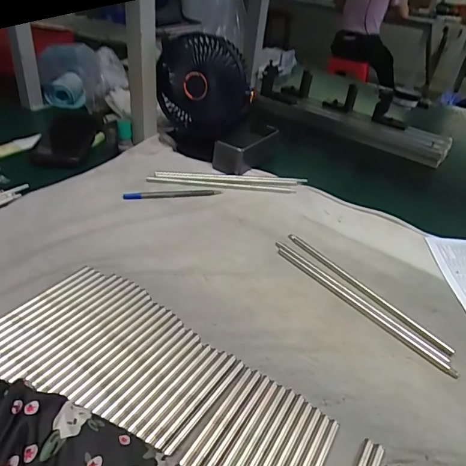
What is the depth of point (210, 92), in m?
0.586
